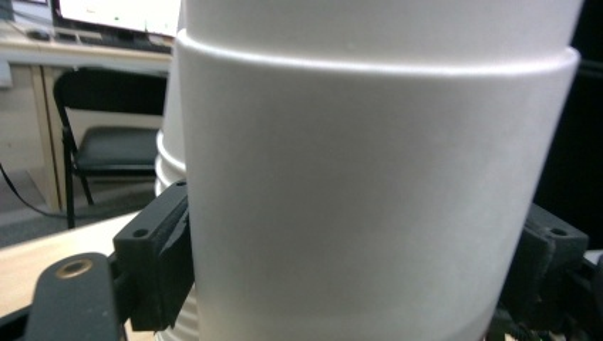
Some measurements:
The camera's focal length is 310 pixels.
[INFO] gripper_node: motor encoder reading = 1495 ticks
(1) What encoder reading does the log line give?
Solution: 1495 ticks
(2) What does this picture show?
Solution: A close-up of white cups, with one between the dark fingers of a gripper and a desk and chair in the background.
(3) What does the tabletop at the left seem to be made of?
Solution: It looks like light wood or a wood-effect board.
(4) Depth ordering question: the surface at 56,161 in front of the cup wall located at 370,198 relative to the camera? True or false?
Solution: false
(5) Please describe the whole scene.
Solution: Pale, plain cups fill the middle of the view, with black gripper parts on both sides and more stacked cups just behind. A light wooden surface lies below on the left. Further back there is a black folding chair by a desk with a screen on it.
